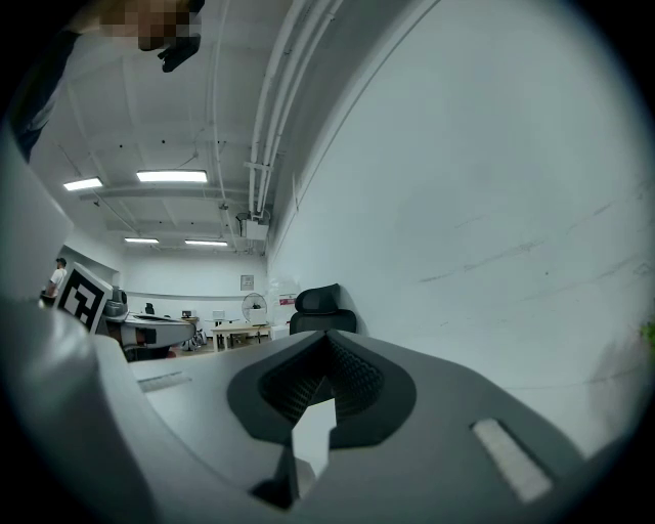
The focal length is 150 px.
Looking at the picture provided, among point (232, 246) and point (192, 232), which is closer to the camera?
point (192, 232)

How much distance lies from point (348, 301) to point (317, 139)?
4.804 feet

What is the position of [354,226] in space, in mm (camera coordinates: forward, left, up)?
(747, -129, 153)

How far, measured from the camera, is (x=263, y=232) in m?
3.51

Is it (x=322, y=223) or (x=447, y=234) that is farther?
(x=322, y=223)

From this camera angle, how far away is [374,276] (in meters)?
0.62

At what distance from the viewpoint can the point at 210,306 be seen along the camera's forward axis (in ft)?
13.41

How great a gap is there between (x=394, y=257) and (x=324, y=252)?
57.8 cm

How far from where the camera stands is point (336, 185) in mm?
920

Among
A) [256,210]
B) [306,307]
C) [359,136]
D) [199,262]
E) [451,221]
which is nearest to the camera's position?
[451,221]

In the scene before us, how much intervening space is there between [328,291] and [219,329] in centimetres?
200.4

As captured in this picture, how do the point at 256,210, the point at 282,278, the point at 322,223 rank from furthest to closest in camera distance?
the point at 256,210 → the point at 282,278 → the point at 322,223

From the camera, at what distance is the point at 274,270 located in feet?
10.85

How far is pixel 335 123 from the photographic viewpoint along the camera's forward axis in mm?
933

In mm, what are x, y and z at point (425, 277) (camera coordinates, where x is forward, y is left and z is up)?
(418, -291, -61)

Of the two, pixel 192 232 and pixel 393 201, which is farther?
pixel 192 232

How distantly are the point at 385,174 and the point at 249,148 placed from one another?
2702 mm

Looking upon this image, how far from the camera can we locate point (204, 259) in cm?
429.6

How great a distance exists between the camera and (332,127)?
3.199 feet

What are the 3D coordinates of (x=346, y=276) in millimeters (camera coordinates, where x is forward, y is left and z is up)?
(801, -94, -101)

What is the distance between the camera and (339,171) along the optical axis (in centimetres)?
89.1

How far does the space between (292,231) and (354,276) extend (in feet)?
4.56

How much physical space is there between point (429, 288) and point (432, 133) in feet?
1.62
